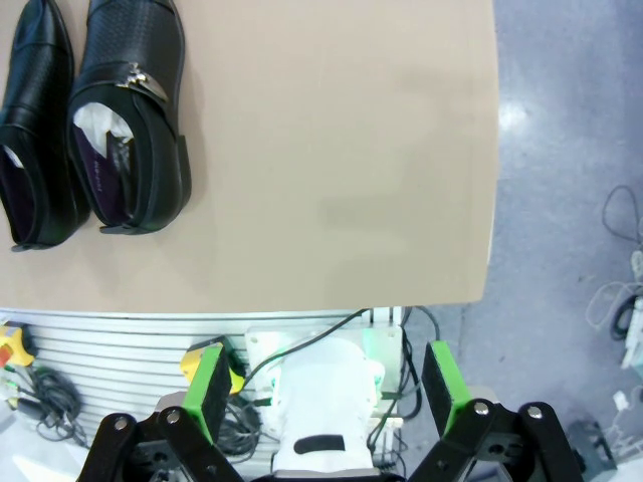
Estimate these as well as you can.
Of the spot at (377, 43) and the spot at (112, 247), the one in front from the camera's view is the spot at (377, 43).
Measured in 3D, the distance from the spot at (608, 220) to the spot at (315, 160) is 1521 mm.
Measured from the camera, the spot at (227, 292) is 378 mm away.
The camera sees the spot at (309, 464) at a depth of 358 mm.
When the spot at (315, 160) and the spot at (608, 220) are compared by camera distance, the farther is the spot at (608, 220).
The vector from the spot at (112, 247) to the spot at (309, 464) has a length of 327 mm.
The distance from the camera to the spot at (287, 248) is 357 mm.
